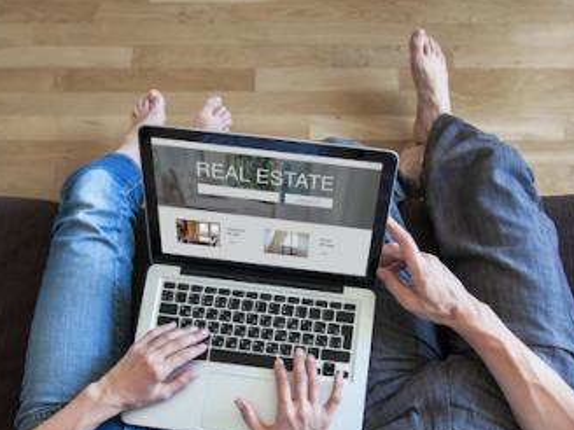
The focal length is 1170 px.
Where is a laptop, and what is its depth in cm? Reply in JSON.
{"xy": [263, 270], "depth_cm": 163.7}
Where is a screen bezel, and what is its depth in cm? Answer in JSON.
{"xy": [273, 147], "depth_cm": 149.3}
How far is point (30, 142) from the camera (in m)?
2.166
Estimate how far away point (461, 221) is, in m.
1.704
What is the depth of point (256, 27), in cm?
220.0
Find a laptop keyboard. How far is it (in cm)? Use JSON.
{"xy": [263, 324], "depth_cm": 162.7}
